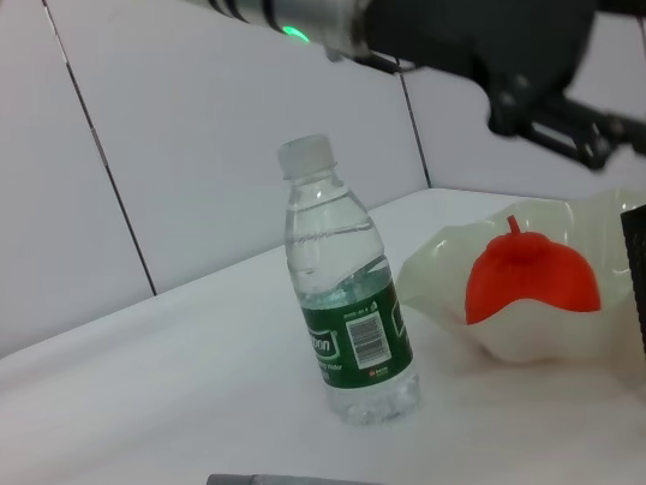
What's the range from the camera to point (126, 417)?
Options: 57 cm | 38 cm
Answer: 57 cm
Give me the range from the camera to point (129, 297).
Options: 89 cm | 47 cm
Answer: 89 cm
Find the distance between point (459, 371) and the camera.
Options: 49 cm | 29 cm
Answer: 49 cm
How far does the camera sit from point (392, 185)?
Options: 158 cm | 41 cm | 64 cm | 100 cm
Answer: 100 cm
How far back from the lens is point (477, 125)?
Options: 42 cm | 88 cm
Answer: 88 cm
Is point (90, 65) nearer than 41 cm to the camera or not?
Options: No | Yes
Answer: No
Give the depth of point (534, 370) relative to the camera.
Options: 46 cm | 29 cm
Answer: 46 cm
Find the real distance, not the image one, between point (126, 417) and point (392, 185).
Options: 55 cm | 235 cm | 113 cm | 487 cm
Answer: 55 cm
